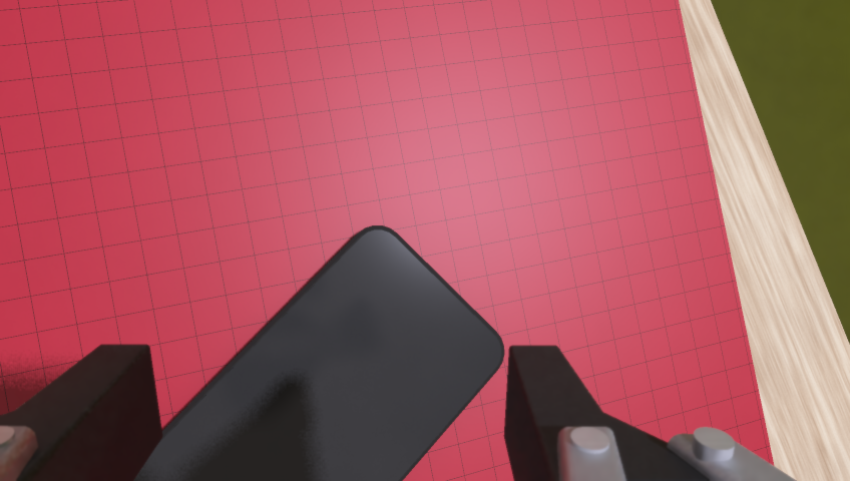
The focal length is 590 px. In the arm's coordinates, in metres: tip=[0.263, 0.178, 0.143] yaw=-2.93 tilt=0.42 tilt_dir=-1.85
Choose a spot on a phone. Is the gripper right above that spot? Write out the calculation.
Phone: pixel (339, 378)
Where the gripper would land: (311, 333)
Offset right in the picture ~ 0.011 m
Offset up in the picture ~ -0.017 m
Picture right, in the arm's axes = (cos(yaw), sin(yaw)) = (cos(-2.93), sin(-2.93)) = (-0.978, -0.210)
Picture up, in the arm's axes = (-sin(yaw), cos(yaw)) = (0.210, -0.978)
Move = offset right * picture right + offset up * picture up = 0.011 * (-0.978, -0.210) + (-0.017) * (0.210, -0.978) = (-0.014, 0.014) m
Target = tip + move = (0.263, 0.178) + (-0.014, 0.014) = (0.249, 0.192) m
Distance to move = sqrt((-0.014)**2 + 0.014**2) = 0.01980 m
Lined up (within 0.02 m)? 0.01980 < 0.02, so yes
